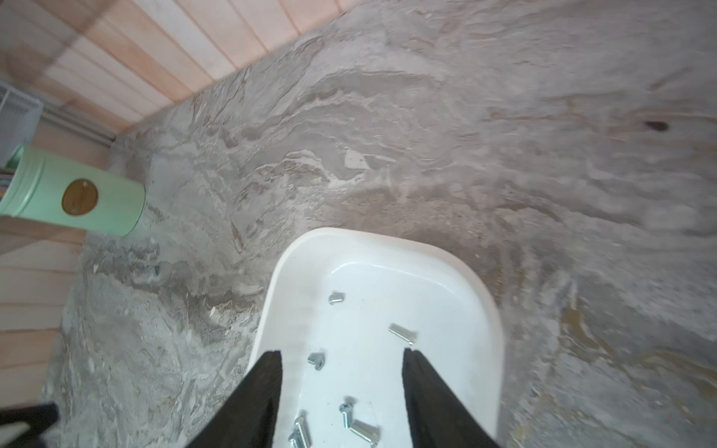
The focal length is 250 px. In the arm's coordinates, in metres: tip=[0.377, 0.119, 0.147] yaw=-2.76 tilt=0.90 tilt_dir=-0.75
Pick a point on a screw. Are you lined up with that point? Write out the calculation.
Screw: at (347, 409)
Going straight down, the gripper lands at: (421, 336)
Error right in the image ≈ -0.067 m
Error up in the image ≈ -0.057 m
Image right, in the arm's axes = (cos(yaw), sin(yaw)) = (cos(-2.76), sin(-2.76)) = (-0.928, -0.372)
Image up, in the arm's axes = (-sin(yaw), cos(yaw)) = (0.372, -0.928)
Move = error right · image right + error up · image up = -0.067 · (-0.928, -0.372) + (-0.057) · (0.372, -0.928) = (0.041, 0.078) m
New position = tip + move = (0.377, 0.119) + (0.041, 0.078) = (0.418, 0.197) m
Length of the move = √(0.041² + 0.078²) = 0.088 m
Lined up (within 0.02 m)? 0.088 ≥ 0.02, so no
